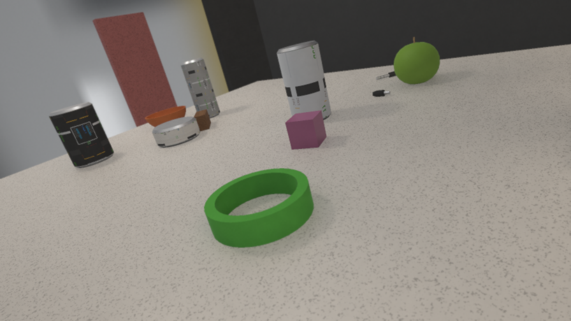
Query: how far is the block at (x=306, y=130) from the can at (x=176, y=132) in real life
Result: About 0.289 metres
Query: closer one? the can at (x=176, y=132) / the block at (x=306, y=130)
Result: The block
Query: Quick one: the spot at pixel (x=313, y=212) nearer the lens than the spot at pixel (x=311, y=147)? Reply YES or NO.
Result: YES
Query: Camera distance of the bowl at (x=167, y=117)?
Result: About 0.763 metres
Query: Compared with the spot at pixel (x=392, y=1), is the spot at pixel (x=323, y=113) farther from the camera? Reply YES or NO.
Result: NO
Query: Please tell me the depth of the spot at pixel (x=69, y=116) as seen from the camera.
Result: About 0.597 metres
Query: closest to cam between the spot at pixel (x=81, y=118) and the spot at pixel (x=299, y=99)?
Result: The spot at pixel (x=299, y=99)
